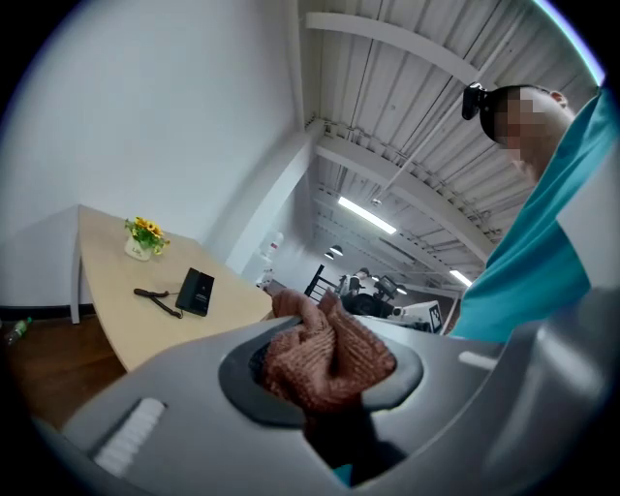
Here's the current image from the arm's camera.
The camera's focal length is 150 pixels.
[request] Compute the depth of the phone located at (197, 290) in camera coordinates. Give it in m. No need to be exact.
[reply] around 0.46m
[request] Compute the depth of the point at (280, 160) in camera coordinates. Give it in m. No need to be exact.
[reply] around 1.58m
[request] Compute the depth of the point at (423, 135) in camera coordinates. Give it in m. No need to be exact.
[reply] around 1.16m
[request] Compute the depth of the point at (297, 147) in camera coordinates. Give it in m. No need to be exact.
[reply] around 1.62m
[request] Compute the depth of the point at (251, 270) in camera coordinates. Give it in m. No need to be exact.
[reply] around 1.96m
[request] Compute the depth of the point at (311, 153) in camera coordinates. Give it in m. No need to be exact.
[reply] around 1.89m
